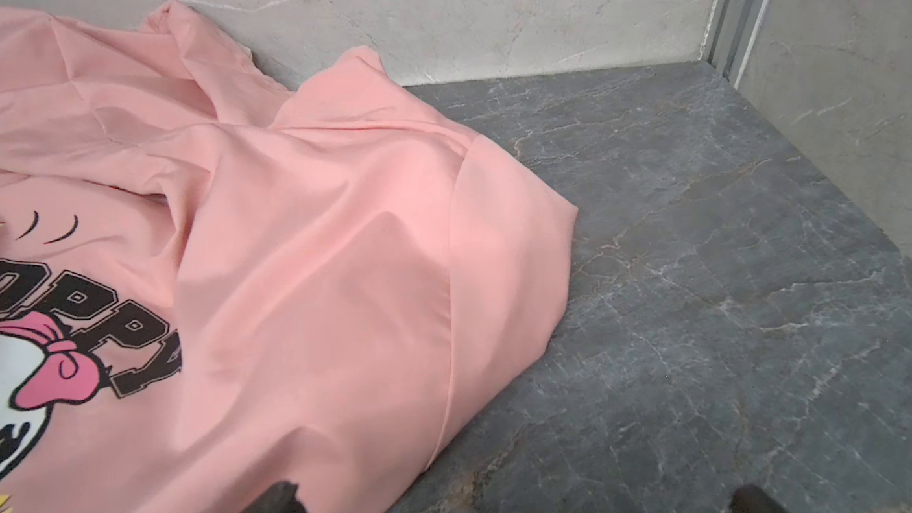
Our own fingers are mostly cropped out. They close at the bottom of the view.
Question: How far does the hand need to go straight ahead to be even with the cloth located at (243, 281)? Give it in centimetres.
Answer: 10.1

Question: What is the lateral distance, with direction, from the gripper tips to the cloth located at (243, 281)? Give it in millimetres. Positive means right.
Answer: -115

